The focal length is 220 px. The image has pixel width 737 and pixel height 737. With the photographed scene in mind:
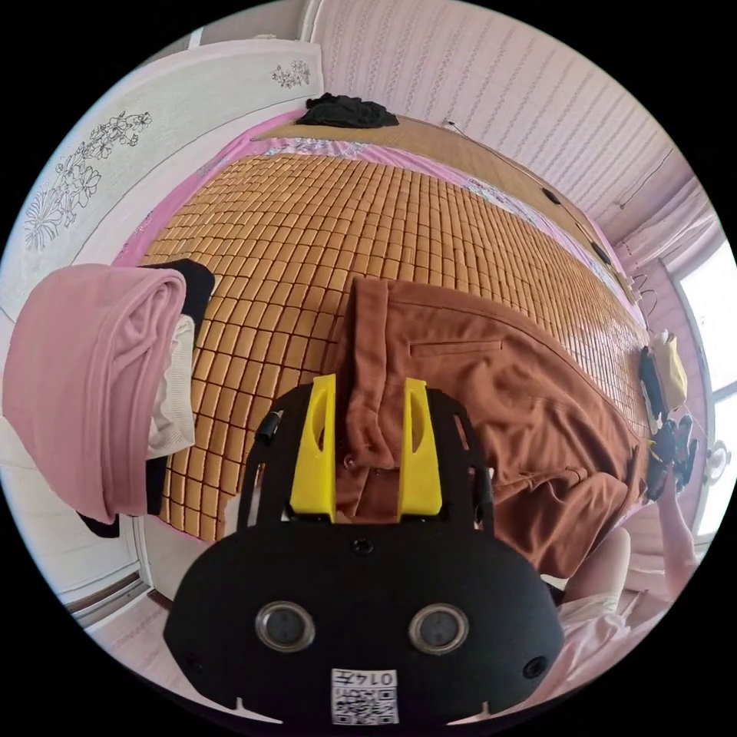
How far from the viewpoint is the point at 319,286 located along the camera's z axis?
0.845ft

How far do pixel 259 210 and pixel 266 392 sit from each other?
329 millimetres

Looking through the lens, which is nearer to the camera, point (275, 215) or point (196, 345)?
point (196, 345)

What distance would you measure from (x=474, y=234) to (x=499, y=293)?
15.0cm

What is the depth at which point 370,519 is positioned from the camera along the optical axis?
0.598ft

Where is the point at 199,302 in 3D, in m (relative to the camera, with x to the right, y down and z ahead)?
(-0.201, -0.085, 0.192)

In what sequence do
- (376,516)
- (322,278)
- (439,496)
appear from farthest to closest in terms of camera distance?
1. (322,278)
2. (376,516)
3. (439,496)

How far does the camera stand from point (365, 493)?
190mm

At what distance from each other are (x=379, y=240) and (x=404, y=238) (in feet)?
0.145

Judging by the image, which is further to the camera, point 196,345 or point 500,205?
point 500,205

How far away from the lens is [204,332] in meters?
0.215

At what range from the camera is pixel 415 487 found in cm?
6.6

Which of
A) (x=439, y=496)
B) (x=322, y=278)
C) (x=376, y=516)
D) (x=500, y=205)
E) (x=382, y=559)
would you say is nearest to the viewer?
(x=382, y=559)

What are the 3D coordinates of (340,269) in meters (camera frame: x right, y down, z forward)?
(-0.044, -0.142, 0.269)

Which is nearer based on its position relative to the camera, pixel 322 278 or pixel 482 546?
pixel 482 546

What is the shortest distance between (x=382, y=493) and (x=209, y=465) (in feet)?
0.619

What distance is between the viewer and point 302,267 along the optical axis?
10.32 inches

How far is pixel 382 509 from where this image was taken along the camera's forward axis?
0.185m

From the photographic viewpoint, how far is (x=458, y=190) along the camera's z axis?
1.317 ft

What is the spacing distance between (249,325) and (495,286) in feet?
1.234

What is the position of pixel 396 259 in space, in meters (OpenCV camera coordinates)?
(0.034, -0.169, 0.288)

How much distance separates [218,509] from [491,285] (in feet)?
1.616

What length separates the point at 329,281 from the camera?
0.861 feet
